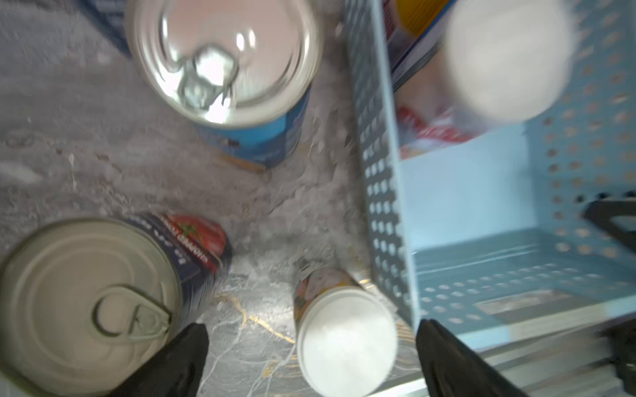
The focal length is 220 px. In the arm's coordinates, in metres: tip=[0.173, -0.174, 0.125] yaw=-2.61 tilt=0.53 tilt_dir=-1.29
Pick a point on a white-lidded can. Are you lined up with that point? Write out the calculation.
White-lidded can: at (345, 324)
Spot straight below the gripper: (295, 266)
Gap right in the image ≈ 0.026 m
Gap up in the image ≈ -0.019 m
Image right, in the arm's axes = (cos(yaw), sin(yaw)) = (cos(-2.61), sin(-2.61)) = (-0.862, -0.507)
Image up, in the arm's axes = (-sin(yaw), cos(yaw)) = (0.507, -0.862)
Move = gap right × image right + gap up × image up = 0.026 × (-0.862, -0.507) + (-0.019) × (0.507, -0.862) = (-0.032, 0.003) m
Goal = tip + move = (0.173, -0.174) + (-0.032, 0.003) = (0.141, -0.171) m
Distance to move = √((-0.032)² + 0.003²) = 0.032 m
Lined up (within 0.02 m)? 0.032 ≥ 0.02, so no
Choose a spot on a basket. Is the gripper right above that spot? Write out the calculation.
Basket: at (491, 258)
Spot straight below the gripper: (295, 266)
Gap right in the image ≈ 0.207 m
Gap up in the image ≈ 0.000 m
Image right, in the arm's axes = (cos(yaw), sin(yaw)) = (cos(-2.61), sin(-2.61)) = (-0.862, -0.507)
Image up, in the arm's axes = (-sin(yaw), cos(yaw)) = (0.507, -0.862)
Move = gap right × image right + gap up × image up = 0.207 × (-0.862, -0.507) + 0.000 × (0.507, -0.862) = (-0.178, -0.105) m
Goal = tip + move = (0.173, -0.174) + (-0.178, -0.105) = (-0.005, -0.279) m
Distance to move = √((-0.178)² + (-0.105)²) = 0.207 m
Lined up (within 0.02 m)? 0.207 ≥ 0.02, so no
